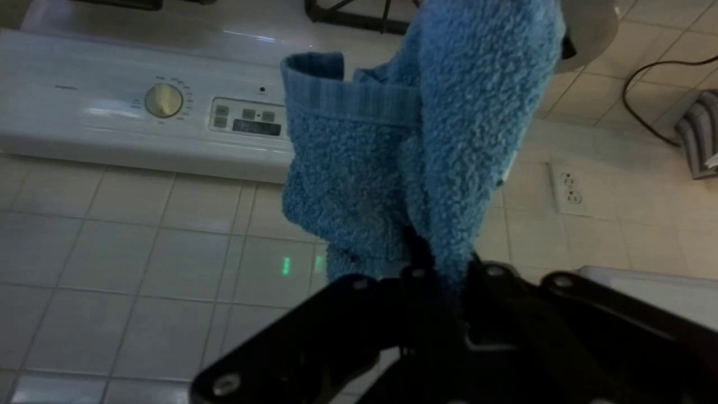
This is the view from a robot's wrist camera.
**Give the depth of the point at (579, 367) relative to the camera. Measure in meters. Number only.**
0.079

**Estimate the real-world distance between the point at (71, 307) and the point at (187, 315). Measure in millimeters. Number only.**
155

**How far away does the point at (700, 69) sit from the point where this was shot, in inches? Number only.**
29.1

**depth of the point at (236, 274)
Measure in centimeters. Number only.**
64.0

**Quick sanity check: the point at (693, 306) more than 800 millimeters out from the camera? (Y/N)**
N

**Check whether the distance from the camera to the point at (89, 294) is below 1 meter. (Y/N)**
Y

